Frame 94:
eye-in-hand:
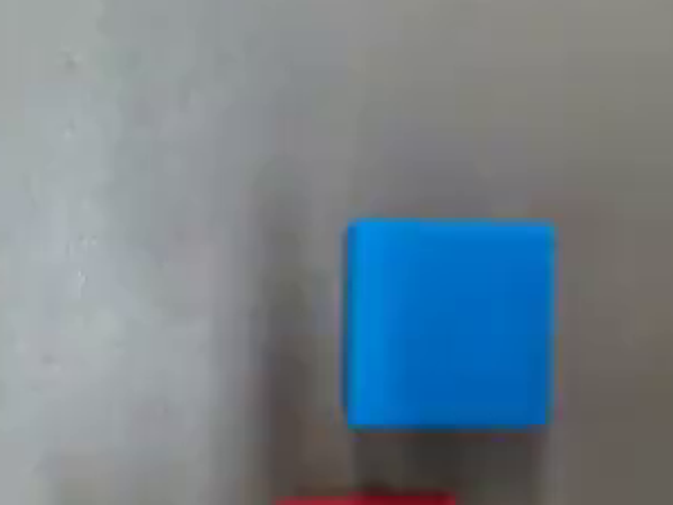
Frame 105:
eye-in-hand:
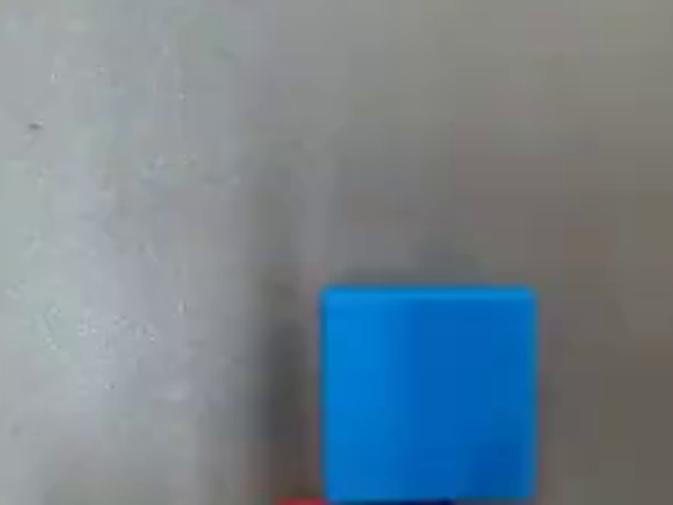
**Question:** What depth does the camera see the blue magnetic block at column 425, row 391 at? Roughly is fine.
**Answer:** 137 millimeters

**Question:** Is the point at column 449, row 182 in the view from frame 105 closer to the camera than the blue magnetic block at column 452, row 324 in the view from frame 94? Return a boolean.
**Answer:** False

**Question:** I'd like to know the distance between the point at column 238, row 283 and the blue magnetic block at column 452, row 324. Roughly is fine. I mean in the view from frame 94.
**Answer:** 52 millimeters

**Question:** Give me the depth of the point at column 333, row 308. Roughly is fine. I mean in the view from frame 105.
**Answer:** 137 millimeters

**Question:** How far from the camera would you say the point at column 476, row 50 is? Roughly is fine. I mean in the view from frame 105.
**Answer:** 174 millimeters

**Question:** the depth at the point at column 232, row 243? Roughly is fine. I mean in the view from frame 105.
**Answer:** 172 millimeters

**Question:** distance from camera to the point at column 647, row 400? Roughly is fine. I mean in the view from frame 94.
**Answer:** 179 millimeters

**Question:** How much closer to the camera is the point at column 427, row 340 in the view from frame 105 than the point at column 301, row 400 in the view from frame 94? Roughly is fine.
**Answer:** 41 millimeters

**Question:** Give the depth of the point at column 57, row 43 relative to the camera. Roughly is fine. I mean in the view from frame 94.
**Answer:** 179 millimeters

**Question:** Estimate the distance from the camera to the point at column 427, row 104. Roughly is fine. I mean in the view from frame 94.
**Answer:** 180 millimeters

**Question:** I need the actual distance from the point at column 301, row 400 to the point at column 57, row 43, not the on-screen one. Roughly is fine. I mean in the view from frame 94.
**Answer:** 85 millimeters

